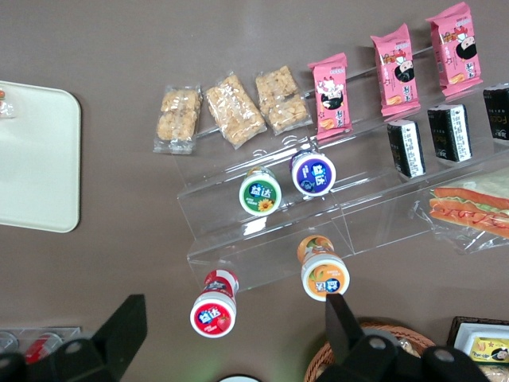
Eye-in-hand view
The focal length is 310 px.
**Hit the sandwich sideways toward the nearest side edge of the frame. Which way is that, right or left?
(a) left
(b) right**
(b)

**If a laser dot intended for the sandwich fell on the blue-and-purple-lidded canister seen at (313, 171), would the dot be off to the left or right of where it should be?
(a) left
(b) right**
(a)

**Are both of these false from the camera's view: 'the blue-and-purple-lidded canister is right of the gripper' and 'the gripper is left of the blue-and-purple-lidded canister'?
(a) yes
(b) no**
(b)

